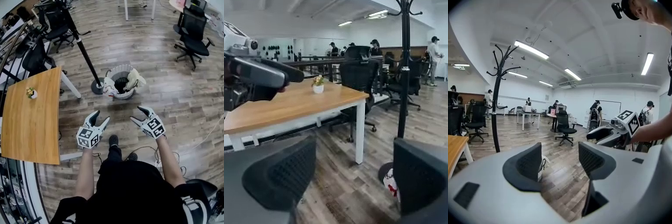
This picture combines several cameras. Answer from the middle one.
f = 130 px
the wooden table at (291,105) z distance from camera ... 88.3 cm
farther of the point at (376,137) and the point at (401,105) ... the point at (376,137)
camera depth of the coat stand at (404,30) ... 62.8 cm
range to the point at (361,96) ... 101.8 cm
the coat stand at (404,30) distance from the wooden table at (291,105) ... 88.7 cm
